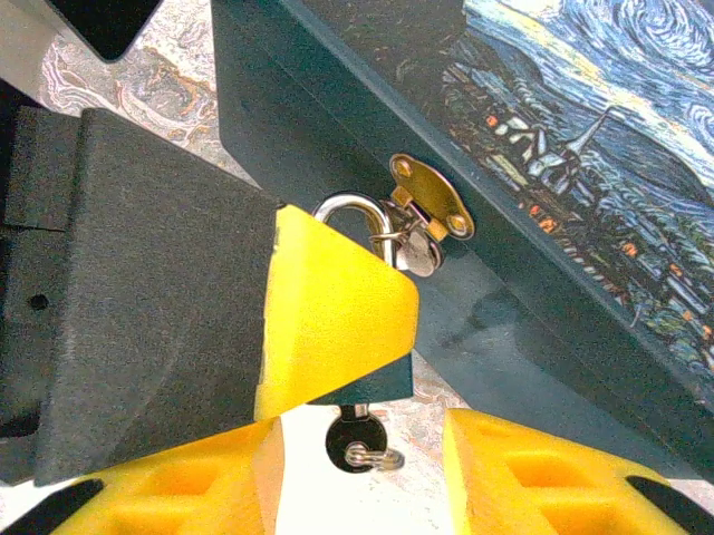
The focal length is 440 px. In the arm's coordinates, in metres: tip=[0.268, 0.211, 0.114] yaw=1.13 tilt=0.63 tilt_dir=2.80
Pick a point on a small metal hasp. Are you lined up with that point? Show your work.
Small metal hasp: at (431, 201)
Spot straight below the gripper: (364, 428)
Error right in the picture ≈ 0.016 m
Error up in the picture ≈ 0.050 m
Picture right, in the arm's axes = (cos(yaw), sin(yaw)) = (cos(1.13), sin(1.13)) = (0.427, 0.904)
Picture up, in the arm's axes = (-sin(yaw), cos(yaw)) = (-0.904, 0.427)
Move = error right * picture right + error up * picture up = 0.016 * (0.427, 0.904) + 0.050 * (-0.904, 0.427) = (-0.038, 0.036) m
New position = tip + move = (0.268, 0.211) + (-0.038, 0.036) = (0.230, 0.247) m
Distance to move = sqrt((-0.038)^2 + 0.036^2) = 0.052 m
Lined up (within 0.02 m)? 0.052 >= 0.02, so no
